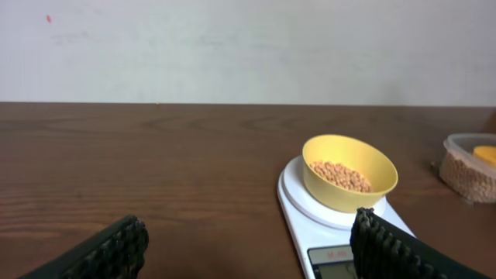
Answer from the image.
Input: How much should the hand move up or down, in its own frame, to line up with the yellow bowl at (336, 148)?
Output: 104 millimetres down
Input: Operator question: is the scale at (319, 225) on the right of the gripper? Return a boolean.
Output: true
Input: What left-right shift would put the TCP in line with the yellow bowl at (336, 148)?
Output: 130 millimetres to the right
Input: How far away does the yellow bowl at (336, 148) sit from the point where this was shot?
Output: ~375 millimetres
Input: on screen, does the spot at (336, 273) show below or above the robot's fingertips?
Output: below
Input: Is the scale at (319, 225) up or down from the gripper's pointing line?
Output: down
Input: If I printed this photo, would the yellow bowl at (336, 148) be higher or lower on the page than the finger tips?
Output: higher
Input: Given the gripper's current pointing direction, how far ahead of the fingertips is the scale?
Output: ~159 millimetres
